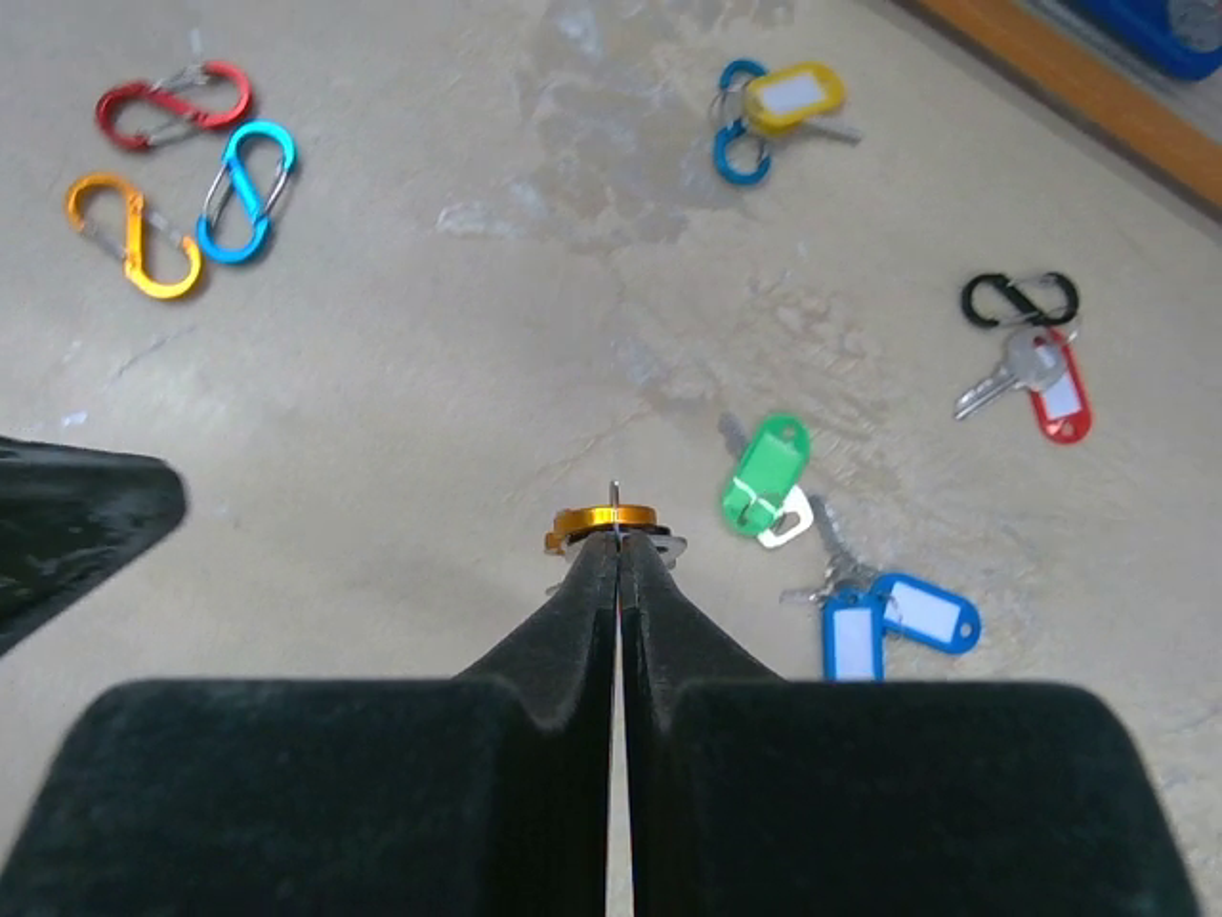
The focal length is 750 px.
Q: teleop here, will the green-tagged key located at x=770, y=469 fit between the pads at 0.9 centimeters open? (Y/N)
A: N
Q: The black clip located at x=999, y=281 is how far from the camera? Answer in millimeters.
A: about 301 millimeters
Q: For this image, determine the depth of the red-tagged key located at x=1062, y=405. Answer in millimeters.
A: about 302 millimeters
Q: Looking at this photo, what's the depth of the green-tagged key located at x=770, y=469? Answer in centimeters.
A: about 27.9 centimeters
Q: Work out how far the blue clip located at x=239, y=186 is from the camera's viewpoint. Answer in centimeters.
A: about 25.8 centimeters
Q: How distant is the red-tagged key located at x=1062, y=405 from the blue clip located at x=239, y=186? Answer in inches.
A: about 12.7 inches
